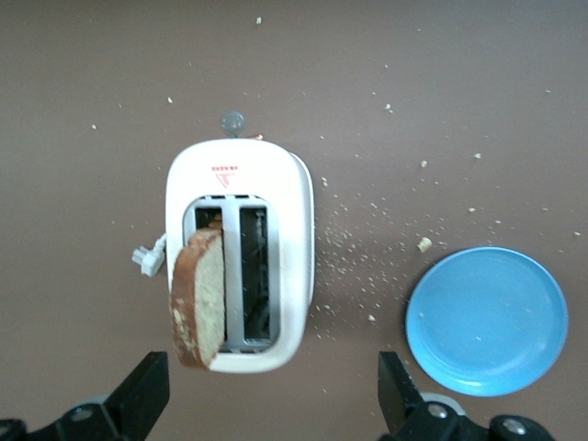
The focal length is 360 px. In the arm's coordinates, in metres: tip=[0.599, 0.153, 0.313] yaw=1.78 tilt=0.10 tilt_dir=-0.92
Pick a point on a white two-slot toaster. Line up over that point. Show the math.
White two-slot toaster: pixel (294, 266)
Going straight down, the gripper lands at: (302, 268)
Gap right in the picture: about -0.008 m
Gap up in the picture: about 0.003 m
Picture right, in the arm's axes = (cos(yaw), sin(yaw)) = (cos(1.78), sin(1.78)) = (-0.208, 0.978)
Picture up, in the arm's axes = (-sin(yaw), cos(yaw)) = (-0.978, -0.208)
Move = gap right * picture right + gap up * picture up = -0.008 * (-0.208, 0.978) + 0.003 * (-0.978, -0.208) = (-0.001, -0.008) m
Target = tip + move = (0.599, 0.153) + (-0.001, -0.008) = (0.598, 0.145) m
Length of the move = sqrt((-0.001)^2 + (-0.008)^2) = 0.008 m
Lined up already (within 0.02 m)? 0.008 < 0.02, so yes
